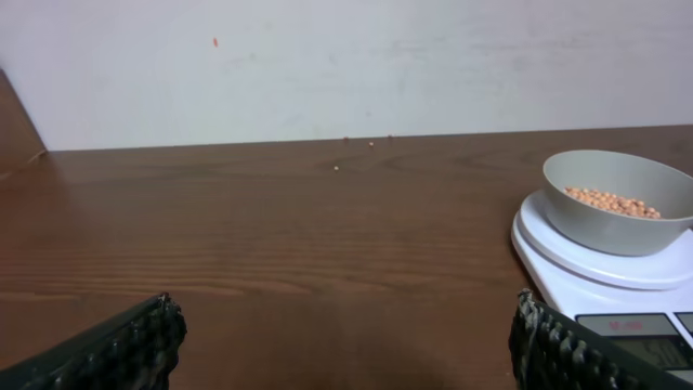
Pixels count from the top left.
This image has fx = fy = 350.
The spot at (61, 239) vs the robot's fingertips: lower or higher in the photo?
In the photo, the spot at (61, 239) appears higher than the robot's fingertips.
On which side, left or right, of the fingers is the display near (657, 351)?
The display near (657, 351)? right.
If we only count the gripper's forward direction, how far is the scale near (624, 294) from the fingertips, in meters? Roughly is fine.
0.14 meters or so.
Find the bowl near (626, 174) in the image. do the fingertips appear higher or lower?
In the image, the fingertips appear lower than the bowl near (626, 174).
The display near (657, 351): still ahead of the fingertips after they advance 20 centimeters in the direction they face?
no
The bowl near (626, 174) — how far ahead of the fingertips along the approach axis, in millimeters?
Estimated 240 millimeters.
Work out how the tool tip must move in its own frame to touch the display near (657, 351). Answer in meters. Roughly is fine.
It's 0.21 meters to the right, 0.13 meters down and 0.09 meters forward.
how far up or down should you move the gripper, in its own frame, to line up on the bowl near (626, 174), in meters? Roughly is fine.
In the end effector's frame, the vertical correction needed to align with the bowl near (626, 174) is 0.06 meters down.
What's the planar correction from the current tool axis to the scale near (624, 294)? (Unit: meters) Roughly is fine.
To line the gripper up with the scale near (624, 294) in its own frame, it should move 0.21 meters to the right and 0.12 meters down.
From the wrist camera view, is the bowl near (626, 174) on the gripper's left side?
no
